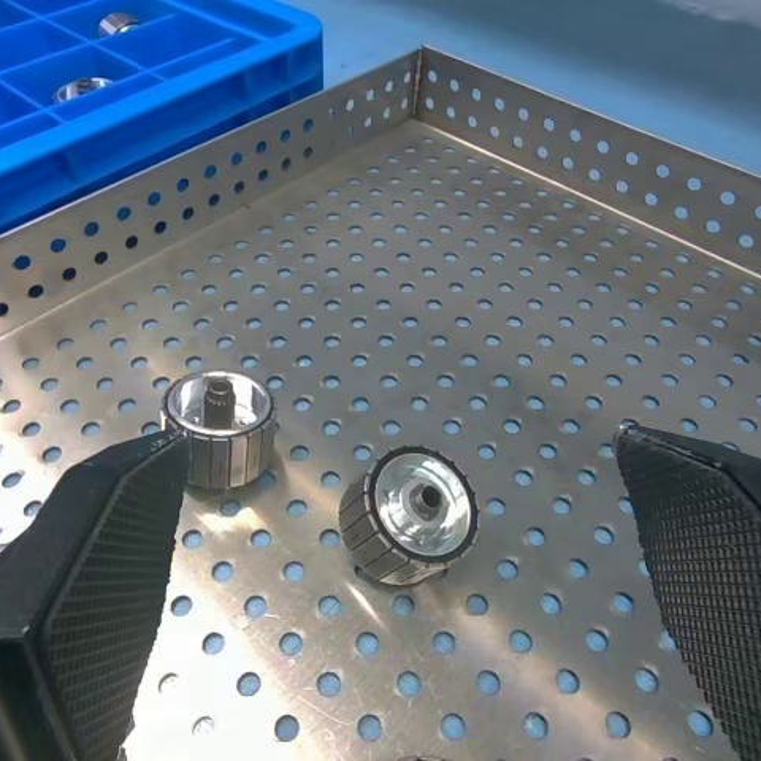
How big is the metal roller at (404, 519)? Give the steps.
True size ≈ 4.5 cm
Edges: (352, 562), (462, 474)
Size in pixels = √((462 - 352)² + (562 - 474)²) = 141 px
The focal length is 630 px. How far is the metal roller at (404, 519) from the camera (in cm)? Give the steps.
Distance from the camera = focal length × true size / size in pixels = 630 × 4.5 / 141 = 20.1 cm
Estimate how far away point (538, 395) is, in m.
0.26
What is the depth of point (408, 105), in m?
0.40
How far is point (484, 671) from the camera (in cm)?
19.1
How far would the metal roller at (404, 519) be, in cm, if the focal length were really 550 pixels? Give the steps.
Distance from the camera = focal length × true size / size in pixels = 550 × 4.5 / 141 = 17.6 cm
